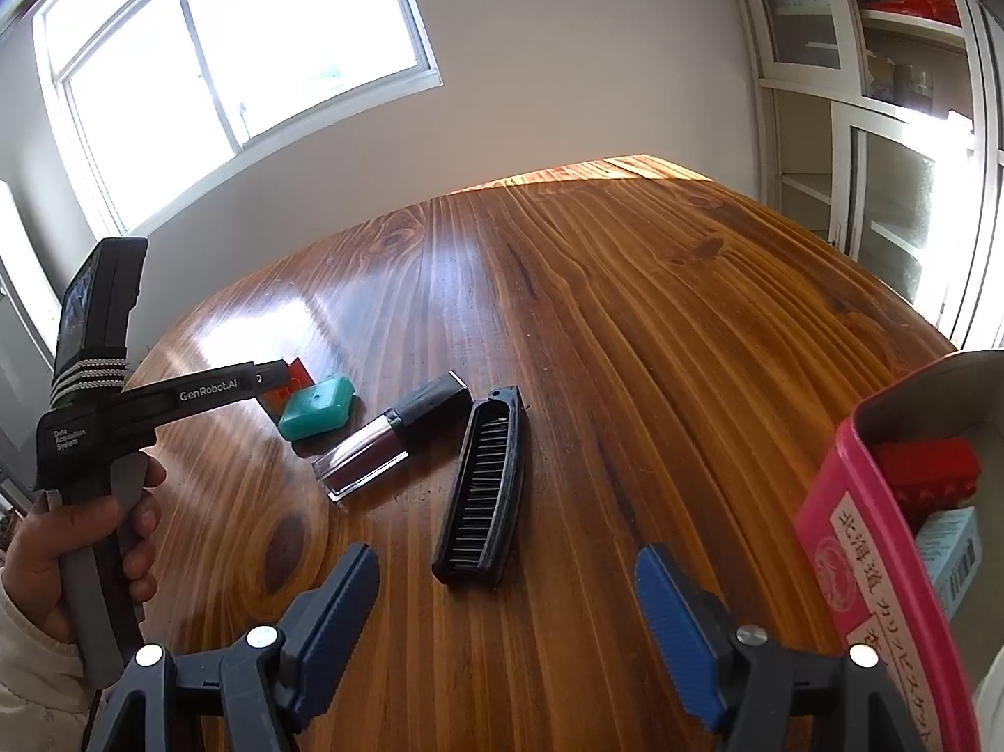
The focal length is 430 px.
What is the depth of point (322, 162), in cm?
95.8
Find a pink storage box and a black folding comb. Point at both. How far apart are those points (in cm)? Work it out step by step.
Pink storage box: at (856, 561), depth ≈ 9.6 cm
Black folding comb: at (485, 494), depth ≈ 17.8 cm
Difference in the image plane ≈ 11.9 cm
Depth difference = 17.8 - 9.6 = 8.2 cm
Distance = sqrt(difference in the image plane^2 + depth difference^2) = sqrt(11.9^2 + 8.2^2) = 14.5 cm
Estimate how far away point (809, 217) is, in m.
1.09
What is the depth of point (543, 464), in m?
0.20
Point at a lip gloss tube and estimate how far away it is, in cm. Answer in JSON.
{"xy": [388, 445], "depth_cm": 21.3}
